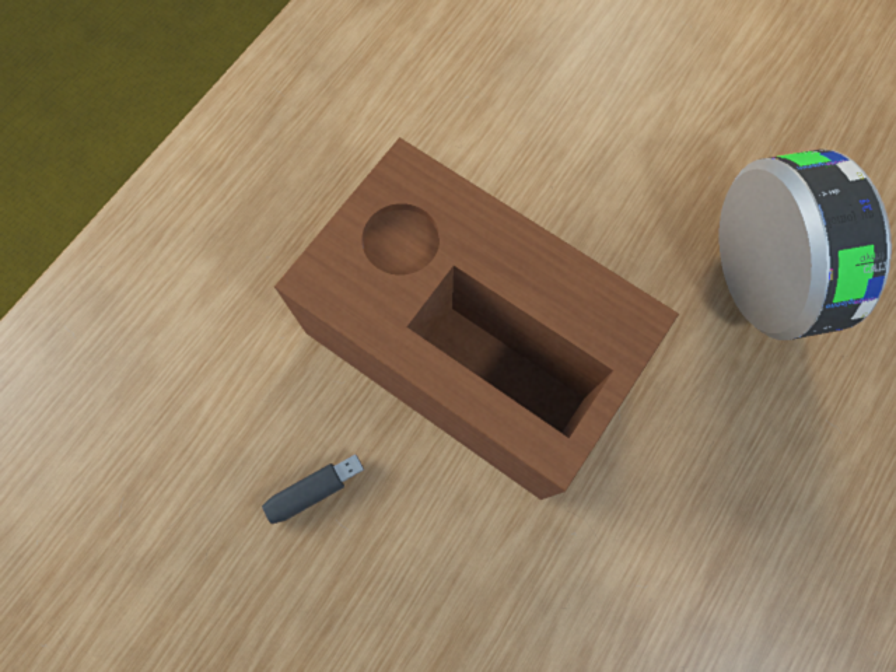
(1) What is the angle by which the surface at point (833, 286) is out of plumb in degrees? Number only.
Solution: 44
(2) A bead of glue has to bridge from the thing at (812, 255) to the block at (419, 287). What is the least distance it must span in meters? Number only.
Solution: 0.06
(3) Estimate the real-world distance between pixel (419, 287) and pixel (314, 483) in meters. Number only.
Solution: 0.11
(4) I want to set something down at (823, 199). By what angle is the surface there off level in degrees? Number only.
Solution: 4
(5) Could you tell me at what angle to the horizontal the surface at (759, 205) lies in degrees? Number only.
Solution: 90
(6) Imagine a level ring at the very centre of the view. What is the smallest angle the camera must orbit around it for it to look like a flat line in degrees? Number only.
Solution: 73
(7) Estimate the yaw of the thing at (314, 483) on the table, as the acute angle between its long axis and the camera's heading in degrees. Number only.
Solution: 59
